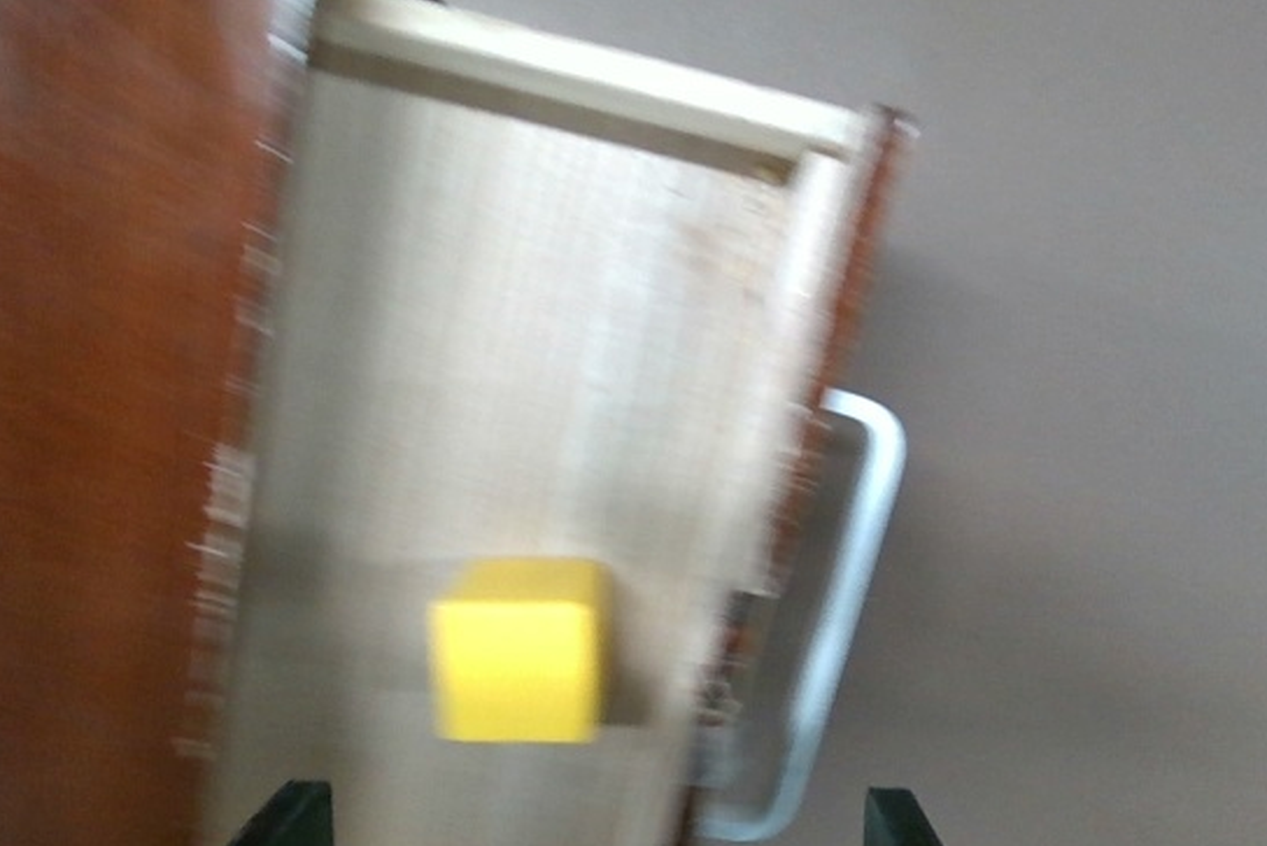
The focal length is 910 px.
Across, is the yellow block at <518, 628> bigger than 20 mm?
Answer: yes
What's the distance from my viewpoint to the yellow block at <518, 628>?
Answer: 291 mm, roughly.
